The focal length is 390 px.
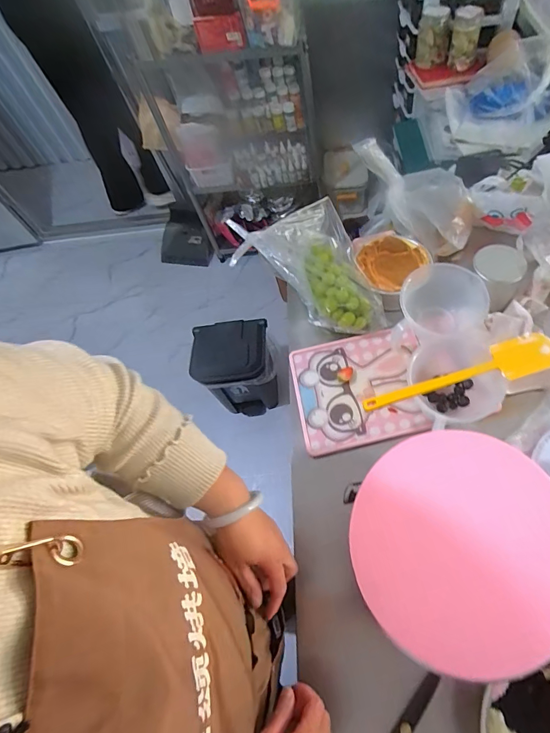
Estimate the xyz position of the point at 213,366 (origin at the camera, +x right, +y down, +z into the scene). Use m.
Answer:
(-0.172, 0.003, 1.324)

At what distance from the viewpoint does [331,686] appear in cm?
64.4

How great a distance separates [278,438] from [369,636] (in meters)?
0.857

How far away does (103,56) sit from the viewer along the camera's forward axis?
150.0cm

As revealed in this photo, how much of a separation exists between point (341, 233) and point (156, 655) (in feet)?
2.393

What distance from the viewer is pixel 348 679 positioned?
0.638 metres

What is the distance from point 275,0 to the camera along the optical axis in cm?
112.9

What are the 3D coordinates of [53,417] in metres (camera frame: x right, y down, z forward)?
(-0.154, 0.038, 0.320)

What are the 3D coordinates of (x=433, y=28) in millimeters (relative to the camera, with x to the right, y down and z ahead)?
(488, -1010, 1112)

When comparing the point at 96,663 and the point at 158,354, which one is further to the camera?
the point at 158,354

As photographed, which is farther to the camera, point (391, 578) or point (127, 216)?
point (127, 216)

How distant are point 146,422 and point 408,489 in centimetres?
34.5

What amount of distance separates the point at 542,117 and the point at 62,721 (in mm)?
1418

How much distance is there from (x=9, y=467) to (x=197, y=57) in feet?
5.080

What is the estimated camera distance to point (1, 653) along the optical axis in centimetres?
22.9

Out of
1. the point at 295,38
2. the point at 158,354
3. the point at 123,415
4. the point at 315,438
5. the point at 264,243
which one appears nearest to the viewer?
the point at 123,415

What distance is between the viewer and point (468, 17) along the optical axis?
3.410 ft

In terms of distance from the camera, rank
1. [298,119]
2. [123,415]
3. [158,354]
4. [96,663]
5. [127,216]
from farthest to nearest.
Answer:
1. [127,216]
2. [158,354]
3. [298,119]
4. [123,415]
5. [96,663]

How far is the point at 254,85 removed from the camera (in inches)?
61.91

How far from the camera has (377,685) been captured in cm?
60.3

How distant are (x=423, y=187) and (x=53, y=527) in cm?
87.9

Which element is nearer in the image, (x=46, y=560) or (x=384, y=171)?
(x=46, y=560)

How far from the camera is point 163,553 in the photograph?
1.062 ft
